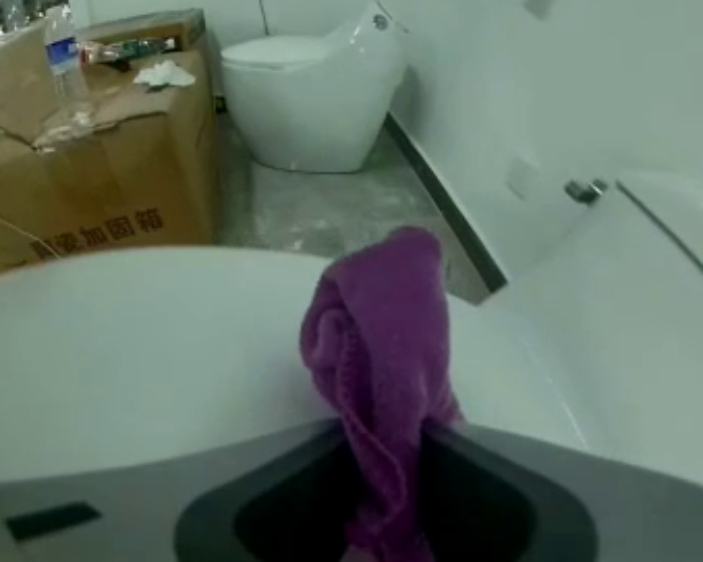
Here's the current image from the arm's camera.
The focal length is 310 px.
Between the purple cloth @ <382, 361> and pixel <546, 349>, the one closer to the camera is the purple cloth @ <382, 361>.
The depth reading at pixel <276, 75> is 36 inches.
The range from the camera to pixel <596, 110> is 18 inches.
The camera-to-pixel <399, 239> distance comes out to 4 inches.
